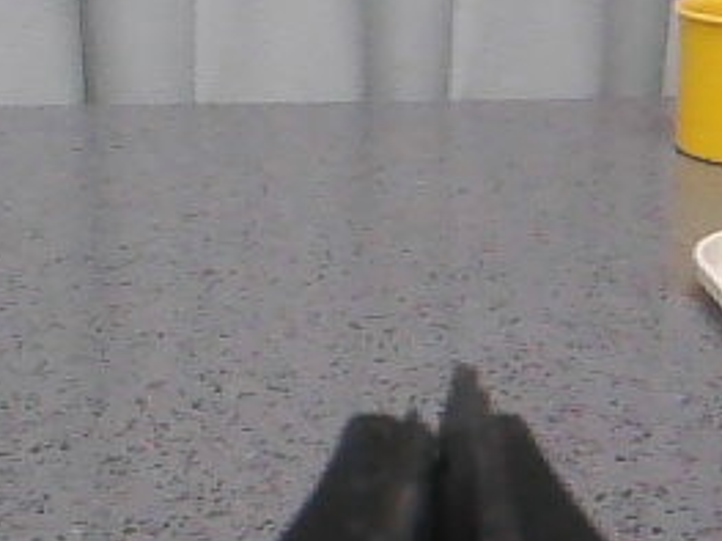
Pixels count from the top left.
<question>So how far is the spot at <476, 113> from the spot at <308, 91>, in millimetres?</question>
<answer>91mm</answer>
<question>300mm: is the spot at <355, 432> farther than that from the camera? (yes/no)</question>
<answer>no</answer>
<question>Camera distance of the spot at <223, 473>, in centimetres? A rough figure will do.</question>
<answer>35cm</answer>
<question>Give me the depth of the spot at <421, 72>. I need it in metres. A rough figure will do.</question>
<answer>0.73m</answer>
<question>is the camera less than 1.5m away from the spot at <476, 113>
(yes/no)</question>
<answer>yes</answer>
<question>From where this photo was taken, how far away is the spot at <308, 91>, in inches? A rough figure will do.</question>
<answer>28in</answer>
